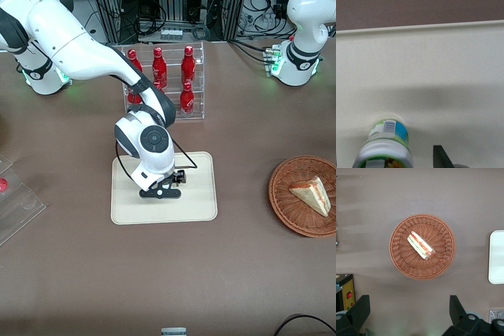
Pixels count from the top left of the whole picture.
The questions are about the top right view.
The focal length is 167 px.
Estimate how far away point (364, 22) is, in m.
0.201
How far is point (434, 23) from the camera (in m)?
0.200
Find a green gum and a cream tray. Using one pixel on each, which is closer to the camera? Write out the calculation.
Green gum: pixel (384, 158), depth: about 13.5 cm
Cream tray: pixel (449, 72), depth: about 20.6 cm
Depths: 13.5 < 20.6
Closer: green gum
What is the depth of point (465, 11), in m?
0.197
